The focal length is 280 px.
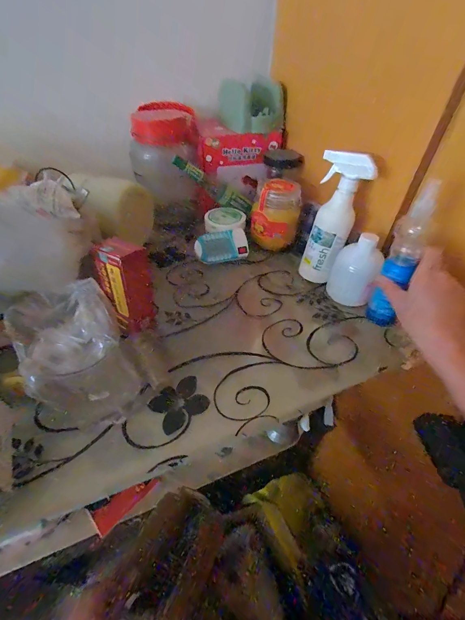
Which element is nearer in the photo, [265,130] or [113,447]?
[113,447]

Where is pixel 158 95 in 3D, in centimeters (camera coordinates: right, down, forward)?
(-16.7, -48.1, 62.1)

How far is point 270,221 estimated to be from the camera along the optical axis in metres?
0.597

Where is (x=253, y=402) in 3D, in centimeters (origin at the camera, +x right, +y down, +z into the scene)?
(2.9, 12.8, 38.0)

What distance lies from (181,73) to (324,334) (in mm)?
631

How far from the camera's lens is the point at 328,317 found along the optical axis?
49.7 centimetres

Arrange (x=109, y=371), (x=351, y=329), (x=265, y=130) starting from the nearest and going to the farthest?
(x=109, y=371) → (x=351, y=329) → (x=265, y=130)

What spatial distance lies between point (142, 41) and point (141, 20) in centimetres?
3.1

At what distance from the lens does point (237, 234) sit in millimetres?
606

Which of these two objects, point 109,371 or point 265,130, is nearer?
point 109,371

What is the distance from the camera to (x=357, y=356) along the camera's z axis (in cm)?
43.4

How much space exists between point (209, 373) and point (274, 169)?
52.6 centimetres

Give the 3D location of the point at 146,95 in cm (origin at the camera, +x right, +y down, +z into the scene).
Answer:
(-18.9, -47.1, 60.6)

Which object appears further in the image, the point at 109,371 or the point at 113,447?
the point at 109,371

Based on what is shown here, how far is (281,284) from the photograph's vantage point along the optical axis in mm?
562

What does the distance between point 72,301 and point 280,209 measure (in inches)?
16.89

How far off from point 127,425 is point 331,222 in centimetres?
45.7

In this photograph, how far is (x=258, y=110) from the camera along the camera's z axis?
620mm

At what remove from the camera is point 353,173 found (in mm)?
442

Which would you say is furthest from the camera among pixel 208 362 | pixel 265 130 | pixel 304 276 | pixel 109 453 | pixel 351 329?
pixel 265 130

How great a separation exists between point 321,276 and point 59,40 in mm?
564

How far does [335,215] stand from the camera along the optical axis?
19.06 inches

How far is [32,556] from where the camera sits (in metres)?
0.294
